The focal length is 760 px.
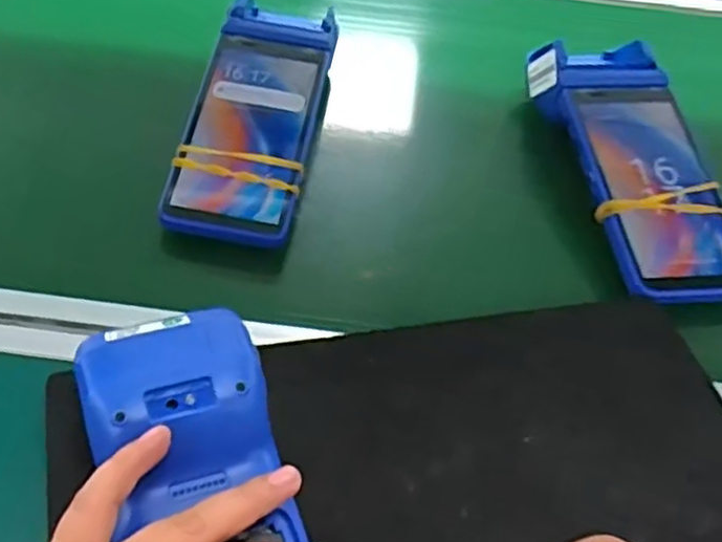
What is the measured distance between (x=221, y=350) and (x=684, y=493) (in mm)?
235

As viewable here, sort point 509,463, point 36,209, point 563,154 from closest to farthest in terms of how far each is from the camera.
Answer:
point 509,463
point 563,154
point 36,209

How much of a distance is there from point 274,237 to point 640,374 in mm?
223

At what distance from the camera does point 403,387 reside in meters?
0.405

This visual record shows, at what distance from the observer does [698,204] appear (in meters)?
0.509

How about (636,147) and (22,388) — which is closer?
(22,388)

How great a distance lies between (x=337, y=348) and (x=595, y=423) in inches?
5.44

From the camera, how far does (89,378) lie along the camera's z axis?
1.077 ft

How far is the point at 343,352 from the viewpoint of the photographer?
16.39 inches

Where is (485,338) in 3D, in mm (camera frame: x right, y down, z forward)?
(67, 36, 424)

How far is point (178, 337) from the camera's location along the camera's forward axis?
0.343 m

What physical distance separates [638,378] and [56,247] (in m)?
1.485

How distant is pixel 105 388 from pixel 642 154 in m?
0.379

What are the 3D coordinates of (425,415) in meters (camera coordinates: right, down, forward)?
(0.033, 0.074, 0.397)

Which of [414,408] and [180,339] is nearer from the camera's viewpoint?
[180,339]

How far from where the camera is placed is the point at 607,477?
0.393m

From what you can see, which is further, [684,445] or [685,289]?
[685,289]

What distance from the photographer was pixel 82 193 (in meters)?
1.665

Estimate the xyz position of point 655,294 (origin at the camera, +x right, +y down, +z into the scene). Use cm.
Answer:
(17.1, 1.4, 47.0)

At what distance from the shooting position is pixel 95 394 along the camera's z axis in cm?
32.4

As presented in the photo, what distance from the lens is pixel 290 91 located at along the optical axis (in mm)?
513

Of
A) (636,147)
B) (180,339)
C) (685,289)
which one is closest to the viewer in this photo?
(180,339)

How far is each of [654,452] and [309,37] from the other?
1.175 ft
